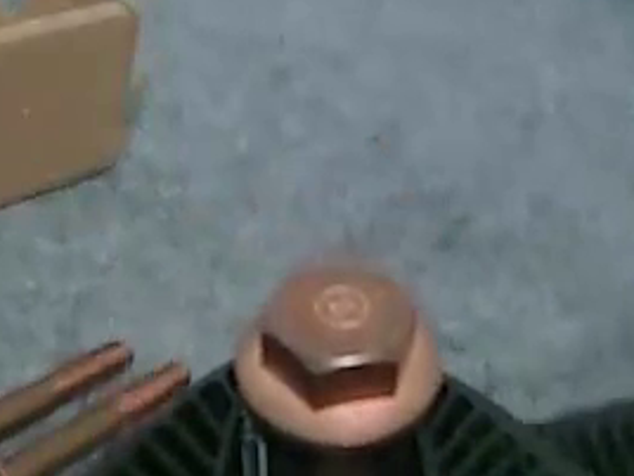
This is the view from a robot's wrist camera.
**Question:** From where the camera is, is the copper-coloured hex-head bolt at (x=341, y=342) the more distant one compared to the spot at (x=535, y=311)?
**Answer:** no

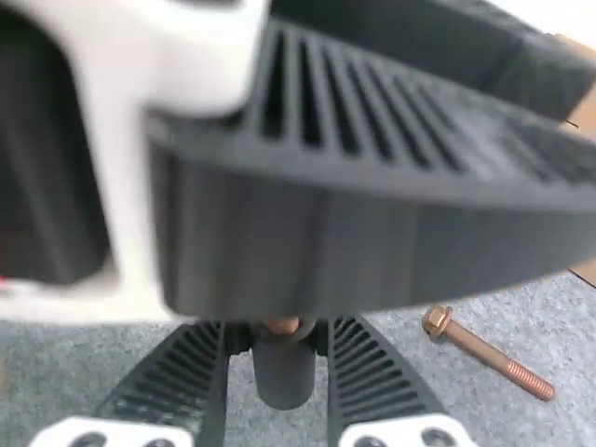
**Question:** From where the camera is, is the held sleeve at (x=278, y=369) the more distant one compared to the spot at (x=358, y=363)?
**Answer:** yes

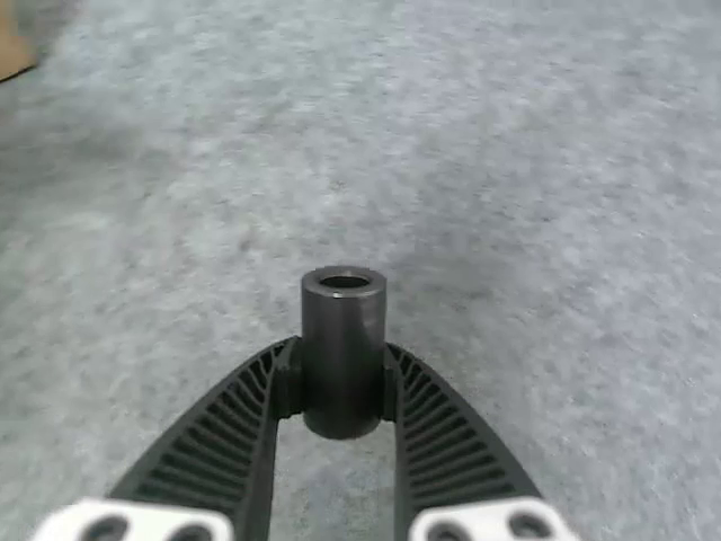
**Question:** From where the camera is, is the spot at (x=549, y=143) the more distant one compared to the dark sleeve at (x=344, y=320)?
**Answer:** yes

